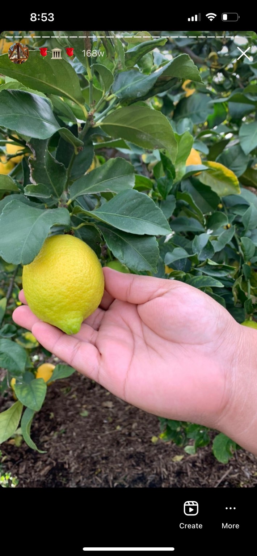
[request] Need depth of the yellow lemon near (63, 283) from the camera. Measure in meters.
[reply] Looks like 0.383 meters.
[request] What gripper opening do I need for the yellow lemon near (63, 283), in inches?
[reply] Looks like 2.6 inches.
